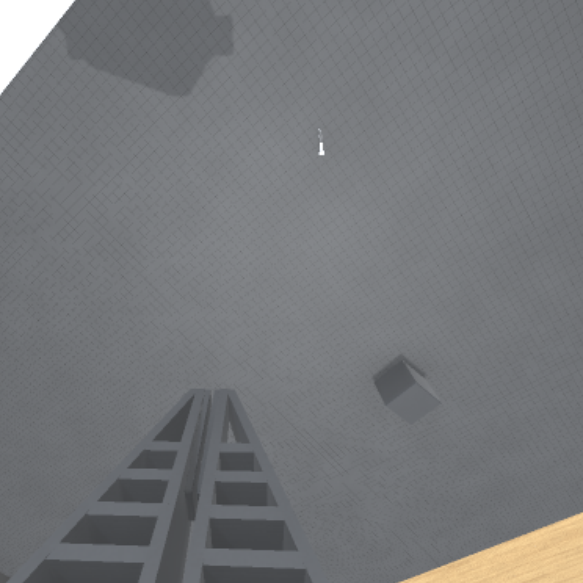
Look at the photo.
more distant of the point at (546,270) / the point at (367,447): point at (367,447)
the point at (86,359) distance to camera (m): 0.405
the point at (455,342) distance to camera (m): 0.448
range the point at (455,342) to the point at (24,463) (m): 0.610
